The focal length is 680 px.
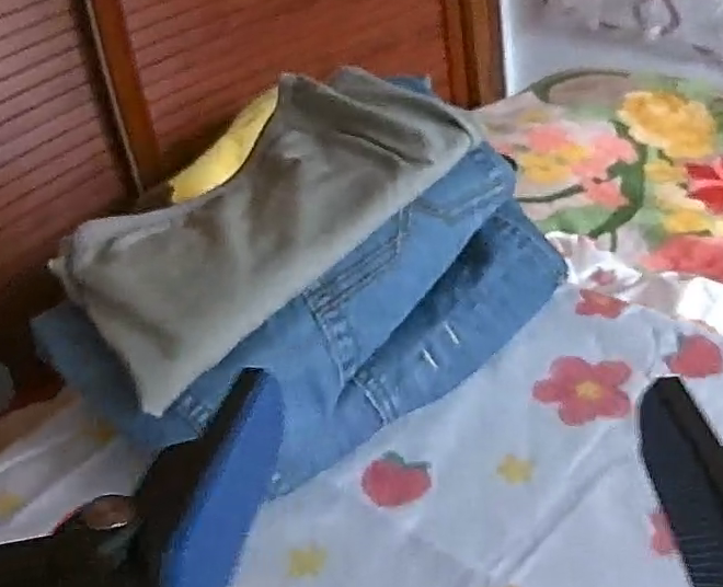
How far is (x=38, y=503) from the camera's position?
348mm

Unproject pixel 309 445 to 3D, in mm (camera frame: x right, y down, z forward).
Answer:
(-26, 73, 318)

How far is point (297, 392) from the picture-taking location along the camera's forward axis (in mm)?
301

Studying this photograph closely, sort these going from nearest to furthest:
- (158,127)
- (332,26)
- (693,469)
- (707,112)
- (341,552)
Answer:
(693,469) → (341,552) → (158,127) → (332,26) → (707,112)

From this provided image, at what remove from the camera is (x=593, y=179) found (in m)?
1.018

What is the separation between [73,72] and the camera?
785 millimetres

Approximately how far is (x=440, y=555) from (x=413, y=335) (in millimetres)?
117

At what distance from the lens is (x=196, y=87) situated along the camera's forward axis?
0.888 metres

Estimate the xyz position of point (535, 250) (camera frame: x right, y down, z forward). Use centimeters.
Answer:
(10.7, -2.6, 40.6)

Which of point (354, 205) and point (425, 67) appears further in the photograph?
point (425, 67)

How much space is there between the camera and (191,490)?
0.090 metres

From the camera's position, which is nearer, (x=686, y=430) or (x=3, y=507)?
(x=686, y=430)

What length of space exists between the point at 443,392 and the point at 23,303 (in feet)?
2.263

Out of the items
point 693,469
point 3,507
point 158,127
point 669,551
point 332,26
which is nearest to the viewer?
point 693,469

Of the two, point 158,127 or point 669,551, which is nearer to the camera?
point 669,551

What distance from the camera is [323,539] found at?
30.9cm

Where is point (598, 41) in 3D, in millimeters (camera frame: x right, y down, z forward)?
(770, -824, 2005)

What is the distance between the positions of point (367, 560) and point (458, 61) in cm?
117.8

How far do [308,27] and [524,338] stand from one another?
76.6 cm

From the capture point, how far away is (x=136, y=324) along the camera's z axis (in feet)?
0.974

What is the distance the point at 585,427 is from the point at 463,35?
1.111 m

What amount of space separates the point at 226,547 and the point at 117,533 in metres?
0.020

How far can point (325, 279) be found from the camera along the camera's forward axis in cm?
31.4
